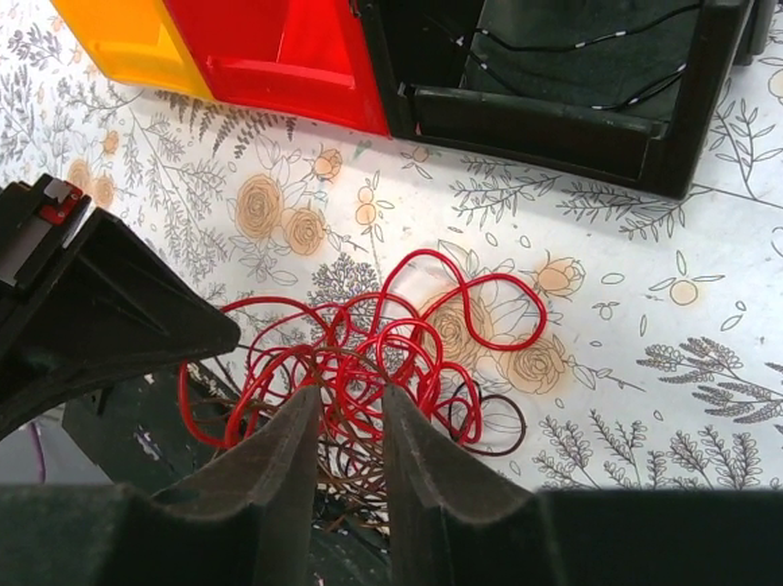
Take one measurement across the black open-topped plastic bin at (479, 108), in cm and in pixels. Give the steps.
Actual size ≈ 11.8 cm
Opposite edges: (383, 99), (717, 99)
Size in pixels = 717 - 383 = 334 px
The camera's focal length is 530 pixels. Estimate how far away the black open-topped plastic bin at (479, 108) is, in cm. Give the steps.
Depth = focal length * actual size / size in pixels = 530 * 11.8 / 334 = 18.7 cm
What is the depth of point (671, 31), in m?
0.20
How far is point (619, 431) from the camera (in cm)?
21.4
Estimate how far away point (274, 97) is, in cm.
26.5
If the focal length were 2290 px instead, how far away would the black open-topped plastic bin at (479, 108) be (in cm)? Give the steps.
Depth = focal length * actual size / size in pixels = 2290 * 11.8 / 334 = 80.9 cm
